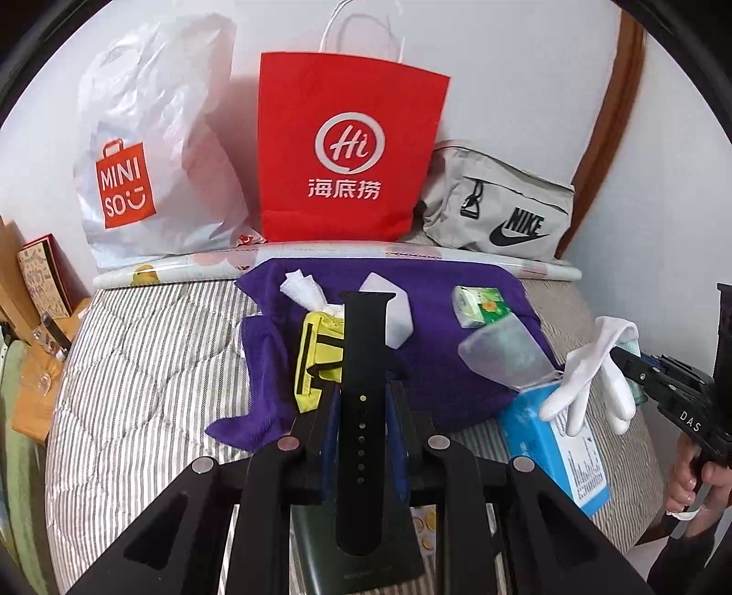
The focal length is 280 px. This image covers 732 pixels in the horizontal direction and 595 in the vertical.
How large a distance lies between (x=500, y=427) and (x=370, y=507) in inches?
8.95

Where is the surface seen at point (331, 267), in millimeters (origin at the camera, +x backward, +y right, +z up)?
(-334, -36, 61)

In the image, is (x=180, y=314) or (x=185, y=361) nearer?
(x=185, y=361)

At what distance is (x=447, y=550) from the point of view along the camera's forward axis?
0.043m

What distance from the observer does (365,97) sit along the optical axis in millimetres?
252

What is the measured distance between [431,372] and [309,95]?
343 mm

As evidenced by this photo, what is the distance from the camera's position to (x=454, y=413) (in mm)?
236

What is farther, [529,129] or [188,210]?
[529,129]

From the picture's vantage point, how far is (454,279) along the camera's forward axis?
374mm

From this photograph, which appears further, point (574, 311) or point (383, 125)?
point (574, 311)

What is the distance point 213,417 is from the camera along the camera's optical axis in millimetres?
227

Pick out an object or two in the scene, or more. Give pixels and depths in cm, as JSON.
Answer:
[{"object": "purple cloth", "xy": [438, 366], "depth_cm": 30.2}, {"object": "black watch strap", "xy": [361, 366], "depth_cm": 13.2}]

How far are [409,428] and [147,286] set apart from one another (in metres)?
0.386

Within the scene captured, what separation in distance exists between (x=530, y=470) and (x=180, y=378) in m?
0.298

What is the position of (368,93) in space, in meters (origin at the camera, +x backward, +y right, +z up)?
(-0.250, 0.009, 0.260)

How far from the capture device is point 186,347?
0.265 m

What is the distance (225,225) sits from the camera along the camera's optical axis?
32.4 cm

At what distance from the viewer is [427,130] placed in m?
0.296
